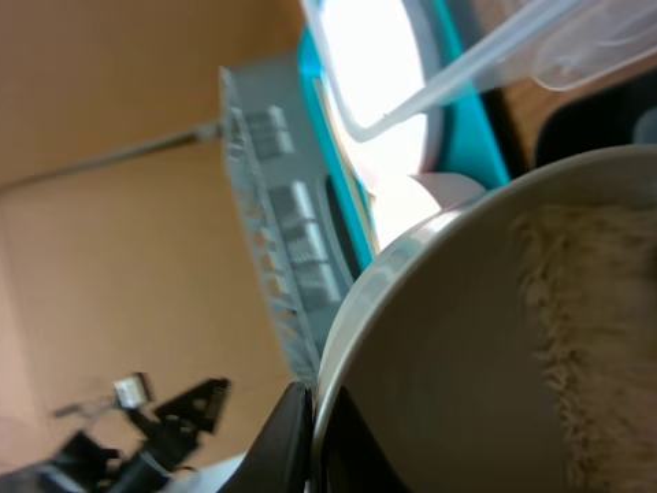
1. What's the depth to point (262, 408)?
1161 mm from the camera.
2. How far away does point (245, 432) sit from the point where this was shot?
Approximately 1150 mm.
3. I want to know how far point (112, 369) is from the camera.
It's roughly 1082 mm from the lens.
